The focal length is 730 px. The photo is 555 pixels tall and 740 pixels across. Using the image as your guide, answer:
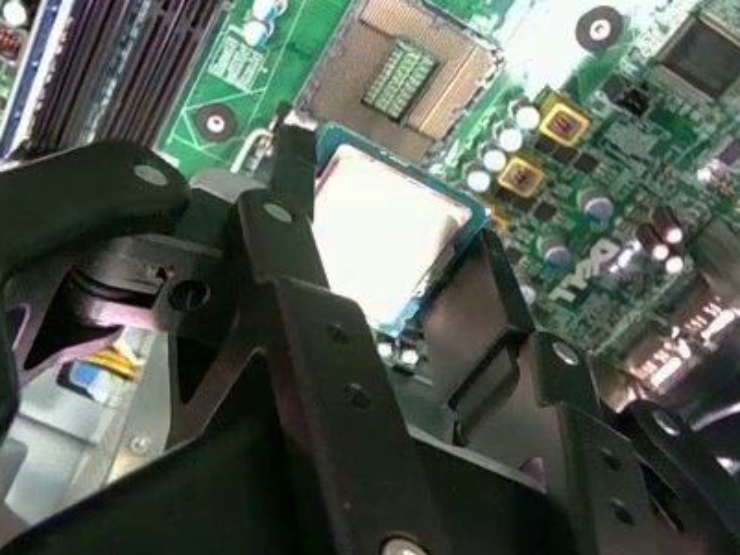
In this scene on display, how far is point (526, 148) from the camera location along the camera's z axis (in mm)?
210

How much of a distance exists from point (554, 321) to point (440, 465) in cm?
16.7

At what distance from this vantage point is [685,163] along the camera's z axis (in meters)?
0.214

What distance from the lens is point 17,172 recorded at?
90 millimetres

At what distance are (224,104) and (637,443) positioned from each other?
5.53 inches

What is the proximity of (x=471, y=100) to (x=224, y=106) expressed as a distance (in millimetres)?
69

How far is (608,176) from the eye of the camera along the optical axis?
21.6cm

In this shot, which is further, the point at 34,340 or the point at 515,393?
the point at 515,393

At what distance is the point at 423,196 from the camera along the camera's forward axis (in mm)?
145

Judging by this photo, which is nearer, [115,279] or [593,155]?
[115,279]

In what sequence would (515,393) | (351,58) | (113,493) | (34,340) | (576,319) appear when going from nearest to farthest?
(113,493) < (34,340) < (515,393) < (351,58) < (576,319)

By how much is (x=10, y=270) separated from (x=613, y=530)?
0.073m

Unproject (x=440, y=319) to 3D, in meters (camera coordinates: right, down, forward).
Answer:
(0.014, 0.009, 0.153)

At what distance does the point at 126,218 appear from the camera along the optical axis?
0.313ft

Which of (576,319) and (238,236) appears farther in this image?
(576,319)

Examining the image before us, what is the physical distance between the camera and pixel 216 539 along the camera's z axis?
6.5cm

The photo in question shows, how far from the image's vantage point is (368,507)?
0.067 meters

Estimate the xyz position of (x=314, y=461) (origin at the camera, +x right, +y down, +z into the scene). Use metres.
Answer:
(-0.005, 0.018, 0.070)

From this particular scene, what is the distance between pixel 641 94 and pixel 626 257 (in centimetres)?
5.8

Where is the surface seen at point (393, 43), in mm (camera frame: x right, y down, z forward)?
(6, -62, 192)

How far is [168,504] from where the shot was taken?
0.214 ft

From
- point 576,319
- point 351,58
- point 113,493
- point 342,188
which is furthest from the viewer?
point 576,319

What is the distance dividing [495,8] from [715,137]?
7.4 cm
